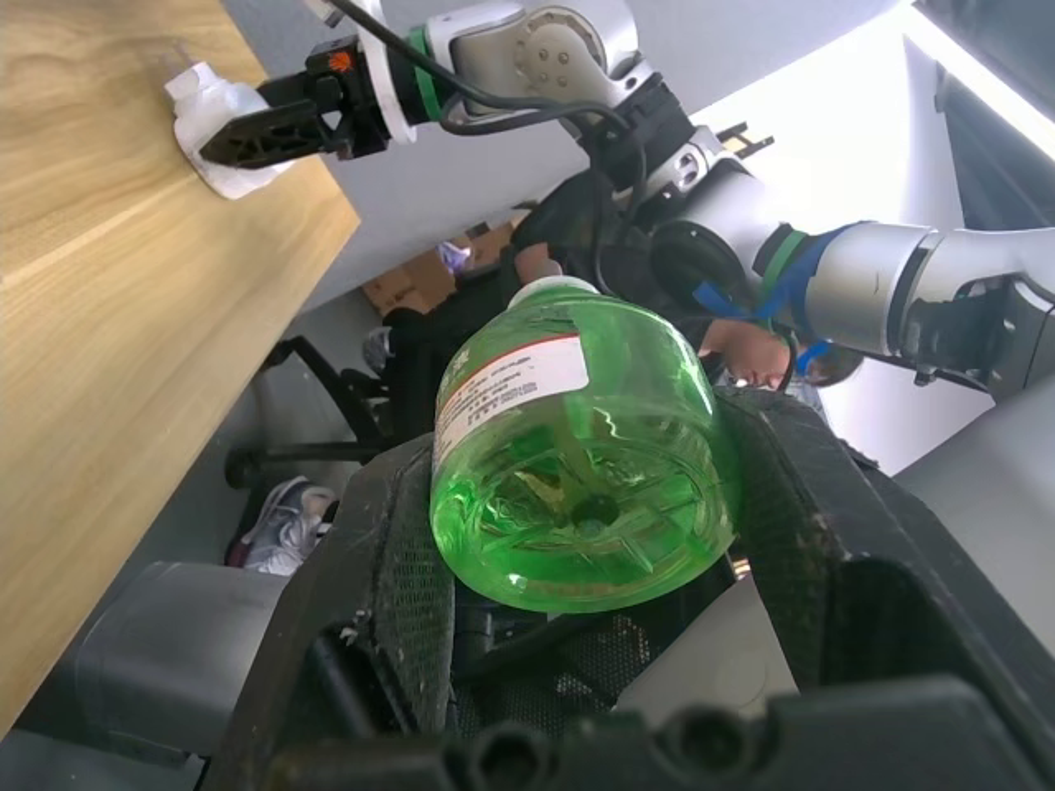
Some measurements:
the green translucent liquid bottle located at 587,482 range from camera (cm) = 8.6
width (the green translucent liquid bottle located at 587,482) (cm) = 4.0
